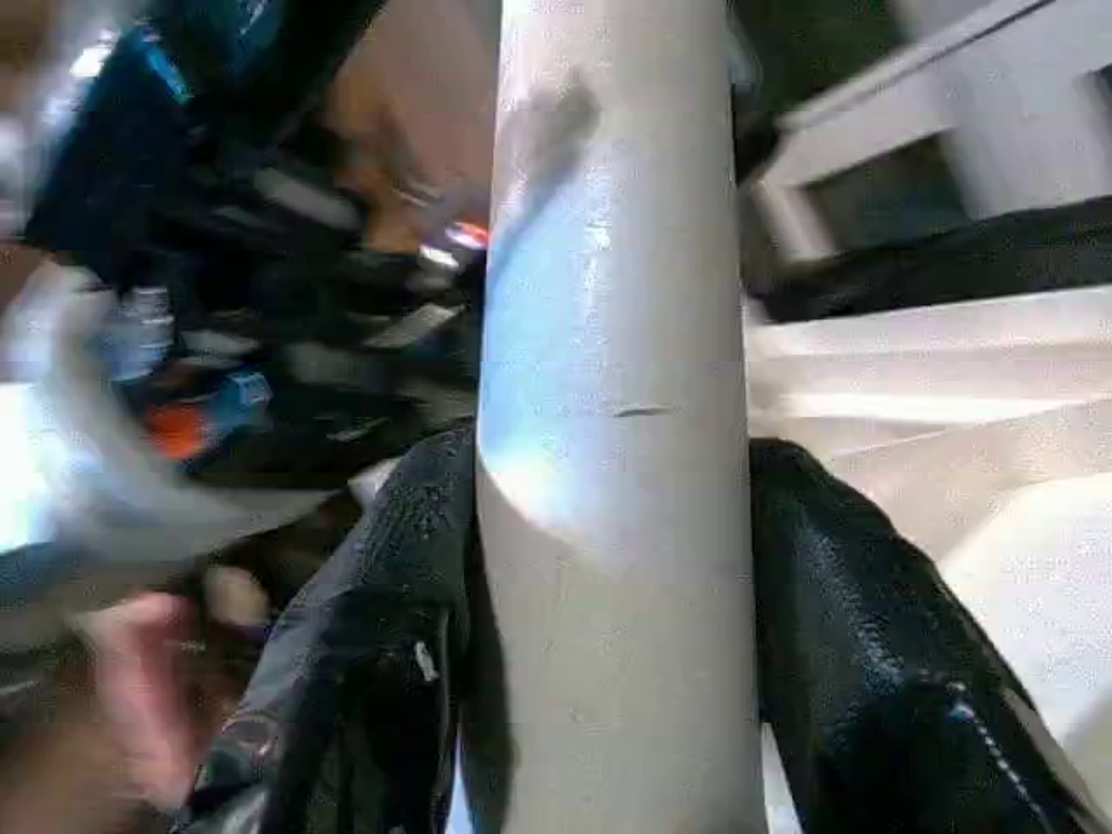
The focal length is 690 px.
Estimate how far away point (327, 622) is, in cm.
6.7
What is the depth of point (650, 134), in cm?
9.5
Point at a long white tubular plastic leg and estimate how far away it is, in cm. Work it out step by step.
Pixel: (608, 348)
Endpoints: (478, 423), (744, 412)
Span in pixels = sqrt((744 - 478)^2 + (423 - 412)^2) = 266 px
Actual span ≈ 3.6 cm
Depth = focal length * actual span / span in pixels = 690 * 3.6 / 266 = 9.3 cm
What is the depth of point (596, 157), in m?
0.095
